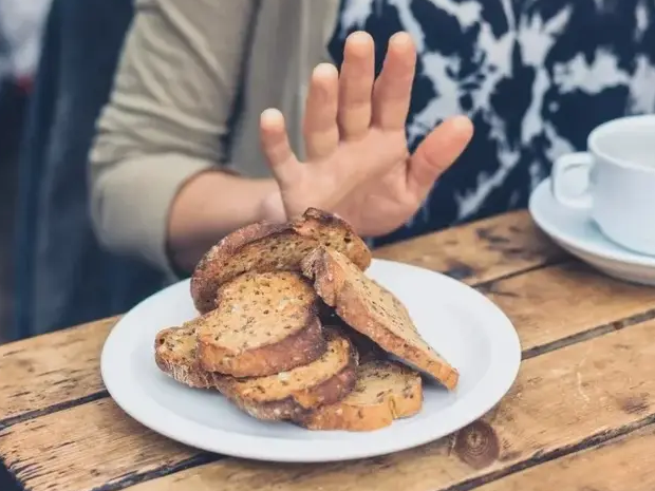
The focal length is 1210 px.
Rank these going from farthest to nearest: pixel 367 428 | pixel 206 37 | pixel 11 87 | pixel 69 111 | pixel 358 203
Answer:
pixel 11 87 → pixel 69 111 → pixel 206 37 → pixel 358 203 → pixel 367 428

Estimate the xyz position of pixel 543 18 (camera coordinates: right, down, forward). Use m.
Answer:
(0.23, -0.24, 1.29)

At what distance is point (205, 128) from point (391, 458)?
596mm

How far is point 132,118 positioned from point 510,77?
1.33 feet

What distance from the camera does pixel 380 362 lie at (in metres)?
0.79

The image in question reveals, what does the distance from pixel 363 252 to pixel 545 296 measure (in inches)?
6.6

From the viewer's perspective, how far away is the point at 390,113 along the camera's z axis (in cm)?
91

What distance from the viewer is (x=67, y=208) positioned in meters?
1.58

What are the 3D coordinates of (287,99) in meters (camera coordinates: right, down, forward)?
(-0.04, -0.15, 1.27)

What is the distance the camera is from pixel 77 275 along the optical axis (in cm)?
159

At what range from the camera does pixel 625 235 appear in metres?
0.94

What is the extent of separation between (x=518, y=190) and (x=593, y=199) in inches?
14.6

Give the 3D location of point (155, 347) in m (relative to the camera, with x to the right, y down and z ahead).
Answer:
(-0.11, 0.07, 0.80)

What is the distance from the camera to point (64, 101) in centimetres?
153

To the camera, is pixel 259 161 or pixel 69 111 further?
pixel 69 111

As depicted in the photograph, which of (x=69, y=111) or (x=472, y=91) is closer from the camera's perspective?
(x=472, y=91)

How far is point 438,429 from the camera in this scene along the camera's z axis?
703 millimetres

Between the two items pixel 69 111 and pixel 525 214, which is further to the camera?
pixel 69 111

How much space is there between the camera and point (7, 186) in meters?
3.38

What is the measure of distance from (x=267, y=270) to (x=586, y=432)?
0.25m

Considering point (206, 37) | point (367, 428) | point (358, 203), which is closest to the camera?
point (367, 428)

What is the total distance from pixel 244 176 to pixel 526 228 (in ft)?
1.00

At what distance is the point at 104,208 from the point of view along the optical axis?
1.19 meters
